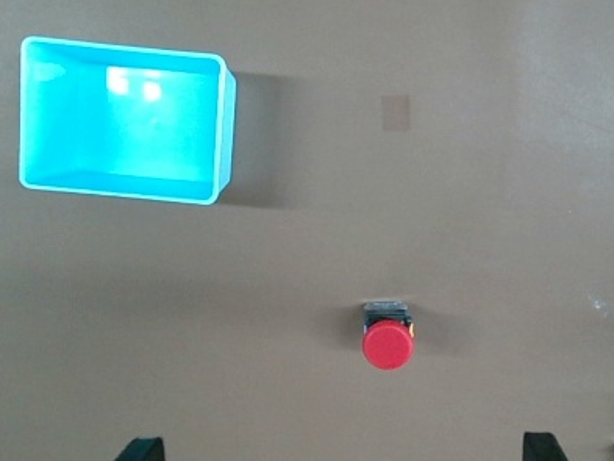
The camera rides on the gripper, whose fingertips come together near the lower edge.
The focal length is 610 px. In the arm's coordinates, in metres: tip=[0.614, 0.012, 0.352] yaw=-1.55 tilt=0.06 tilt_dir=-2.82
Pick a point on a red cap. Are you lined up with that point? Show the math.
Red cap: pixel (389, 338)
Going straight down, the gripper lands at: (366, 231)
Error right in the picture ≈ 0.018 m
Error up in the picture ≈ -0.070 m
Picture right, in the arm's axes = (cos(yaw), sin(yaw)) = (cos(-1.55), sin(-1.55)) = (0.021, -1.000)
Picture up, in the arm's axes = (-sin(yaw), cos(yaw)) = (1.000, 0.021)
Move = error right · picture right + error up · picture up = 0.018 · (0.021, -1.000) + (-0.070) · (1.000, 0.021) = (-0.070, -0.019) m
Goal = tip + move = (0.614, 0.012) + (-0.070, -0.019) = (0.544, -0.007) m
Length of the move = √((-0.070)² + (-0.019)²) = 0.073 m
Lined up (within 0.02 m)? 0.073 ≥ 0.02, so no
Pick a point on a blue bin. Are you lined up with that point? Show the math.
Blue bin: pixel (119, 121)
Going straight down, the gripper lands at: (366, 231)
Error right in the picture ≈ -0.204 m
Error up in the picture ≈ 0.098 m
Picture right, in the arm's axes = (cos(yaw), sin(yaw)) = (cos(-1.55), sin(-1.55)) = (0.021, -1.000)
Picture up, in the arm's axes = (-sin(yaw), cos(yaw)) = (1.000, 0.021)
Move = error right · picture right + error up · picture up = -0.204 · (0.021, -1.000) + 0.098 · (1.000, 0.021) = (0.094, 0.206) m
Goal = tip + move = (0.614, 0.012) + (0.094, 0.206) = (0.708, 0.218) m
Length of the move = √(0.094² + 0.206²) = 0.226 m
Lined up (within 0.02 m)? 0.226 ≥ 0.02, so no
